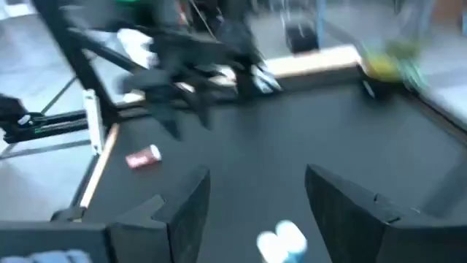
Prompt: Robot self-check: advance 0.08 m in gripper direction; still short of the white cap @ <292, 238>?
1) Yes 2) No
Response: 1) Yes

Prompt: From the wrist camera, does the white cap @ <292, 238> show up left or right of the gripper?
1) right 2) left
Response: 1) right

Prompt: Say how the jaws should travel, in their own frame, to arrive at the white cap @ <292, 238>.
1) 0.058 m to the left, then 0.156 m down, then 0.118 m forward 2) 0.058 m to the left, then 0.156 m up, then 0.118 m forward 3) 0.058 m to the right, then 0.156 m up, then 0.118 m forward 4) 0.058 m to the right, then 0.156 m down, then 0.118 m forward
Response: 4) 0.058 m to the right, then 0.156 m down, then 0.118 m forward

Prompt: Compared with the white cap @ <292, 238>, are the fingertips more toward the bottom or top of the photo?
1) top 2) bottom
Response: 1) top

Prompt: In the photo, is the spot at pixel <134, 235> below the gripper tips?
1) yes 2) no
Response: 1) yes

